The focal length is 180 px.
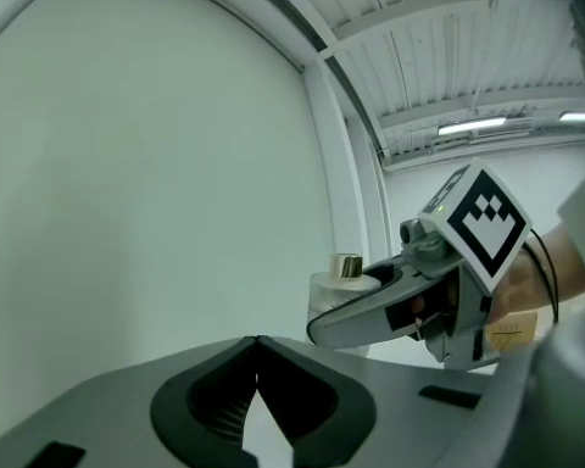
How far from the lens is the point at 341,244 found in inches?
44.38

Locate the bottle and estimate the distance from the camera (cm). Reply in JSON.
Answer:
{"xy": [340, 289], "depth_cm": 15.1}

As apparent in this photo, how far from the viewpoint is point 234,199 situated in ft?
1.663

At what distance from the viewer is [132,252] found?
0.848ft

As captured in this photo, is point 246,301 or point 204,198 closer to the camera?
point 204,198

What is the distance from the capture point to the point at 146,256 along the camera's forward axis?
28.2 cm

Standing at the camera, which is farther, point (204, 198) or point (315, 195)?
point (315, 195)

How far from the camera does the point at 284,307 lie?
2.115ft

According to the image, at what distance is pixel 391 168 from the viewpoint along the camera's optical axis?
3.539 metres

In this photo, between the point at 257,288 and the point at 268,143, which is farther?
the point at 268,143

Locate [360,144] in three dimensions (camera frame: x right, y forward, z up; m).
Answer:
(0.764, 1.955, 0.987)

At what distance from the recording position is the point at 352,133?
197.4 centimetres

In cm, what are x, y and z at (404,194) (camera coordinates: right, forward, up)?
(236.7, 372.6, 85.3)

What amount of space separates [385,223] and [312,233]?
2.080 metres

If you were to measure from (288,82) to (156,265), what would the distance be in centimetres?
123.5

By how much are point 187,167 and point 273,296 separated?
0.474 meters

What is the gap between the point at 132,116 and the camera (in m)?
0.270

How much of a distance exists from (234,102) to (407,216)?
4.062 metres
